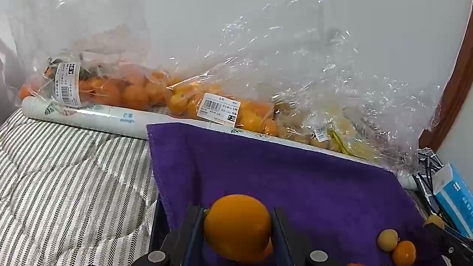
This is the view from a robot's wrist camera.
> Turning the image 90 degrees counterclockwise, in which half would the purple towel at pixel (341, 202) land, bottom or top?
top
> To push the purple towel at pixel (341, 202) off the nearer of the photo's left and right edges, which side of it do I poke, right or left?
left
